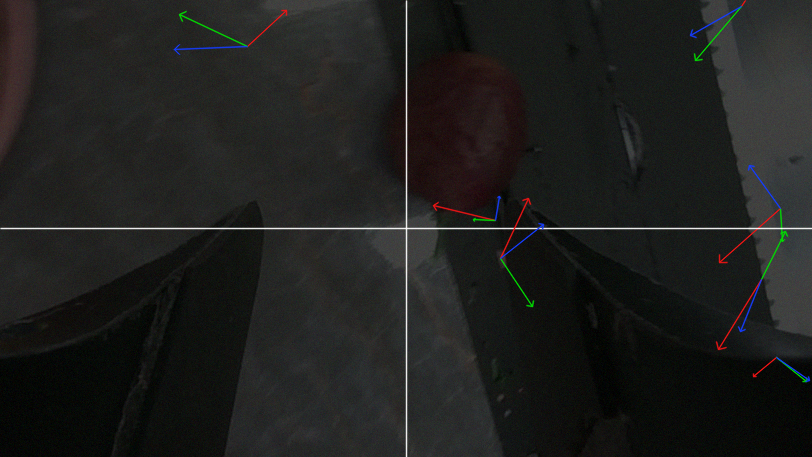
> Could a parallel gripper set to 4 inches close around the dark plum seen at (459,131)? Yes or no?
Yes.
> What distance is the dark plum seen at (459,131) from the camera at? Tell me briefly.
About 8.7 inches from the camera.
